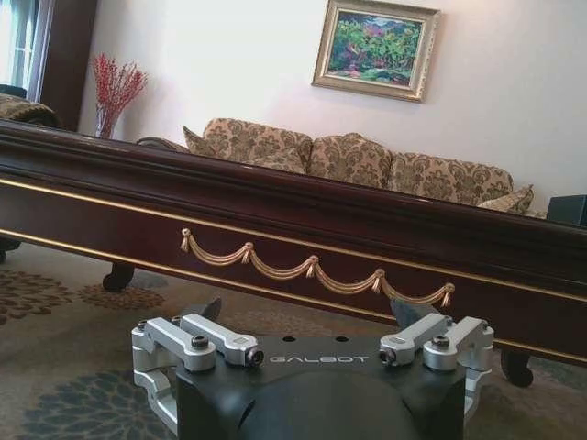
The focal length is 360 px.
What depth would a depth sensor at the camera report for the spot at [116, 386] (m)? No need to be exact. Leave out the unit.
0.8
Let me know the depth of the spot at [476, 423]. (Unit: m) No need to be exact. Leave out the unit.
0.9
Tell me the distance from the camera to the spot at [396, 57]. (Unit: m) No need to be exact. Leave out the unit.
2.5
Now find how far the spot at [158, 135] is from the spot at [476, 423]. (Unit: m) No need to be exact. Leave out the unit.
2.7
Where along the depth axis is the spot at [282, 60], counting from the camera (m)? No need to be exact. Leave out the unit.
2.6
